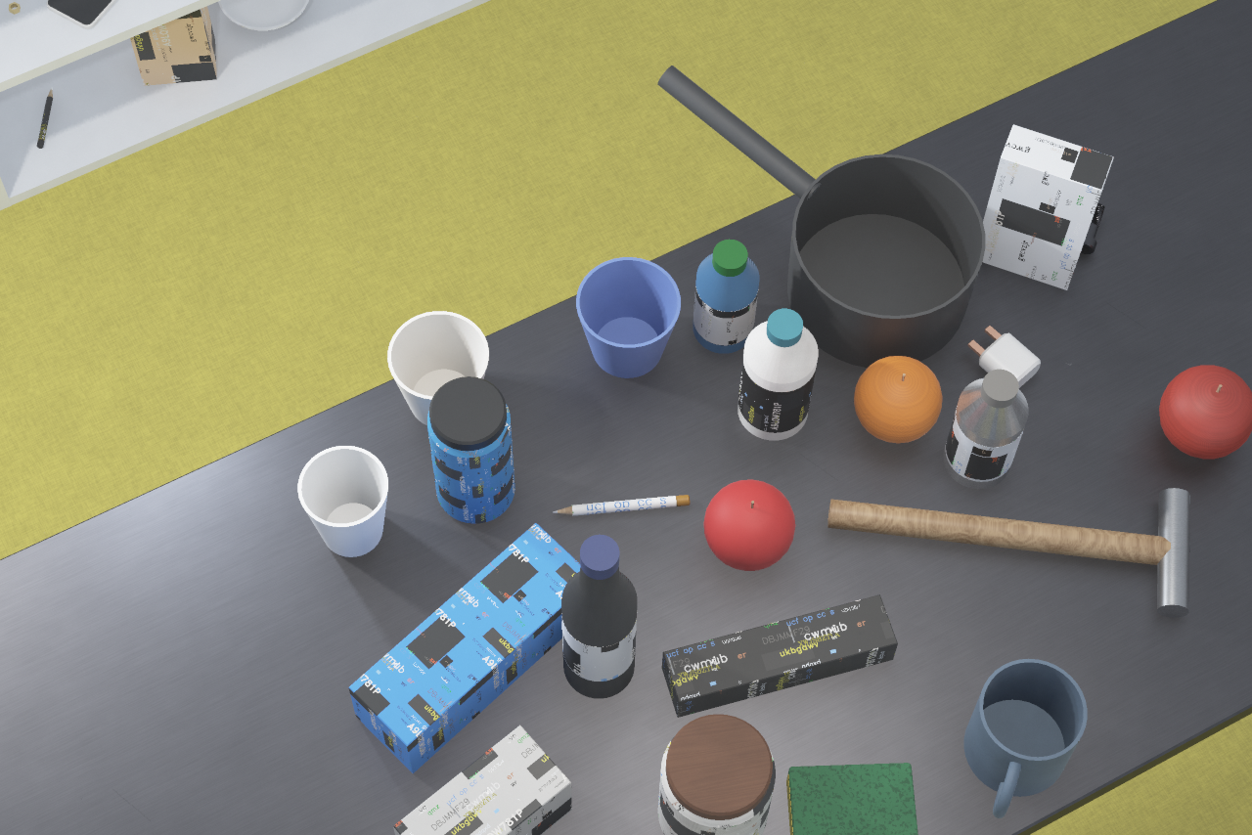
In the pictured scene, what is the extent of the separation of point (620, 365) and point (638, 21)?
128.7 centimetres

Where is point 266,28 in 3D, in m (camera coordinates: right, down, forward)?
(-0.487, -0.526, 3.196)

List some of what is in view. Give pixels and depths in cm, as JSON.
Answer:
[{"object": "bottle", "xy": [599, 622], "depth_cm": 183.9}]

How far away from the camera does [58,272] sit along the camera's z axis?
3.069 metres

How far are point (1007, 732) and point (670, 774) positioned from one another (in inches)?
12.48

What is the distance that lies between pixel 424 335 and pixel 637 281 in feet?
0.639

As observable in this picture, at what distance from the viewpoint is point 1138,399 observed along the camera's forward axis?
2.110m

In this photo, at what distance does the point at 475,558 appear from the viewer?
2.030m

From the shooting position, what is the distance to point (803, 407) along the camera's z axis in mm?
2051

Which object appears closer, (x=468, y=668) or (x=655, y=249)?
(x=468, y=668)

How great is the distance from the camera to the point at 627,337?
6.980 feet

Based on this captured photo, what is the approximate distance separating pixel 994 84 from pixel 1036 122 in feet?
3.282

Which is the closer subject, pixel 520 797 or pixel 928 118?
pixel 520 797

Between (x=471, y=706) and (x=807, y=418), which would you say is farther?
(x=807, y=418)

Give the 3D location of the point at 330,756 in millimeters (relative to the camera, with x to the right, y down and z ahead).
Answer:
(-244, 279, 1946)

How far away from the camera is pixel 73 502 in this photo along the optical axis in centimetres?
291.8

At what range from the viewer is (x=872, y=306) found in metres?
2.146

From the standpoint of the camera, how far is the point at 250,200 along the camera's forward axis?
312.3cm
